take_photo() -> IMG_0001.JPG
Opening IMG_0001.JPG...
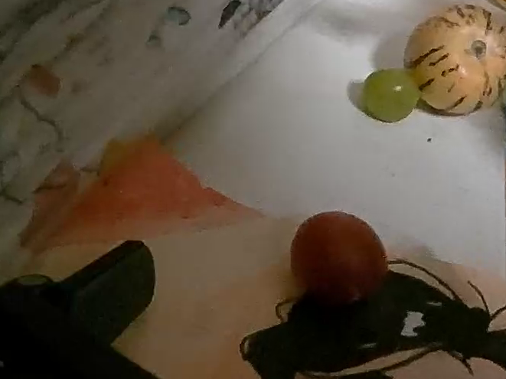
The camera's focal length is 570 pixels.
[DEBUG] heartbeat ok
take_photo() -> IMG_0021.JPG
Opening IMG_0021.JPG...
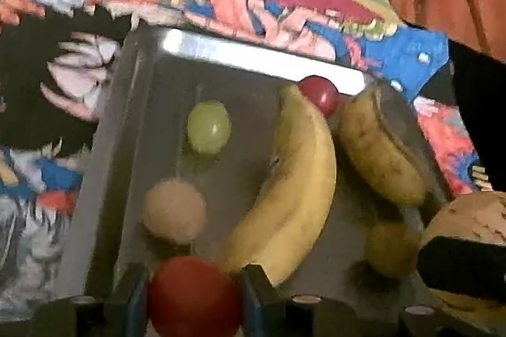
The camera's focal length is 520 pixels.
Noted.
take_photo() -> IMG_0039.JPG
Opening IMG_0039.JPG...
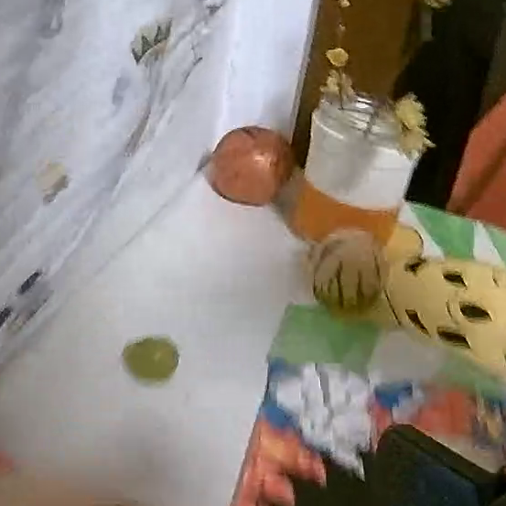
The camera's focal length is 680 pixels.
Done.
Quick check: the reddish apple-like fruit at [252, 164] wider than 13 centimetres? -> no
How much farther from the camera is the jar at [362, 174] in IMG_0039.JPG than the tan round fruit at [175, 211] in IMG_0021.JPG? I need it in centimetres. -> 23.9 centimetres
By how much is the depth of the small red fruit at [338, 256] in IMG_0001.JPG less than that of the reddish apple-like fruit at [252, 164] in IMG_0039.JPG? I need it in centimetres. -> 36.1 centimetres
